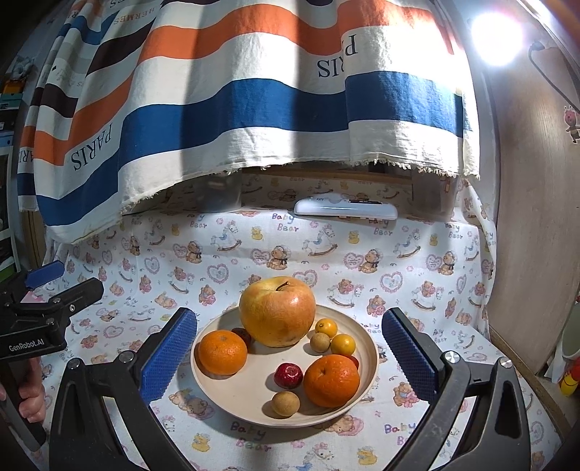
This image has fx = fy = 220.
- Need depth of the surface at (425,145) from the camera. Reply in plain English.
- Looking through the camera, the surface at (425,145) is about 19.8 cm away.
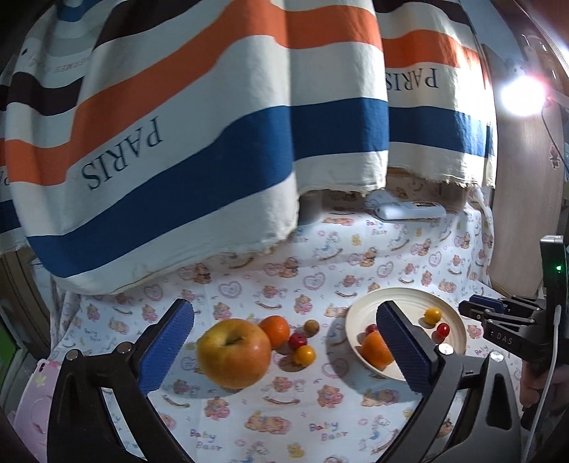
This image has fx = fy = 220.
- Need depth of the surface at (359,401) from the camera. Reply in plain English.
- Looking through the camera, the surface at (359,401) is about 18.7 cm away.
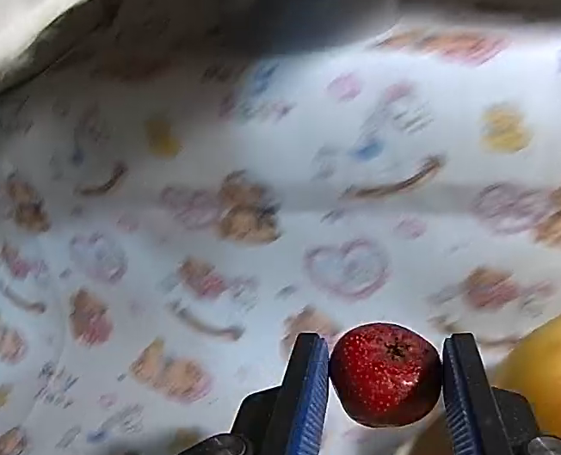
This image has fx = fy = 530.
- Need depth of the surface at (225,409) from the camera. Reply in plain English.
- Looking through the camera, the surface at (225,409) is about 24.0 cm away.
